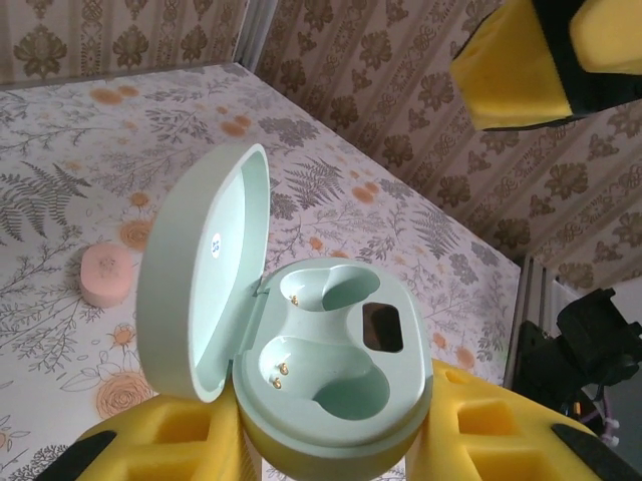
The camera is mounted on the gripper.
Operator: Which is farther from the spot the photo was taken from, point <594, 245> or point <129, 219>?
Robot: Point <594, 245> is the more distant one.
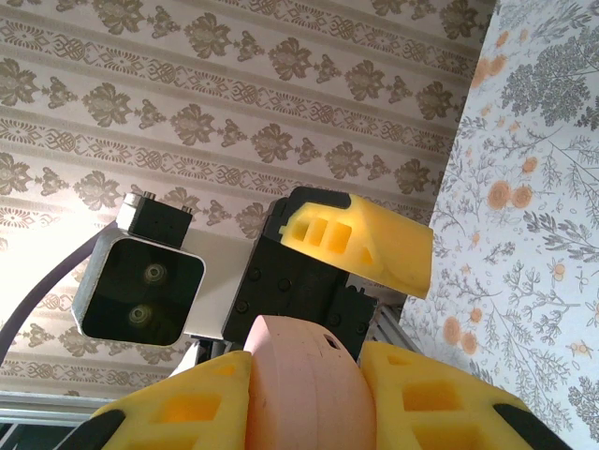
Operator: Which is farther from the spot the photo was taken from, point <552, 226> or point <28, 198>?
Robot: Point <28, 198> is the more distant one.
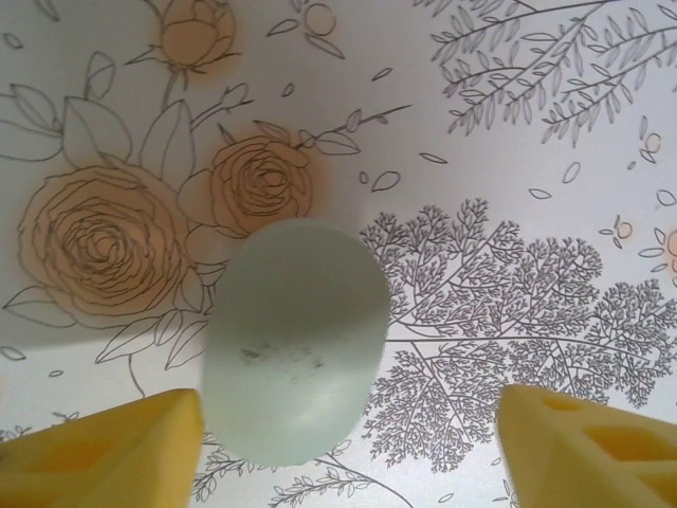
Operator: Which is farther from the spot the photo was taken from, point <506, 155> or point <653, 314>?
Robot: Point <653, 314> is the more distant one.
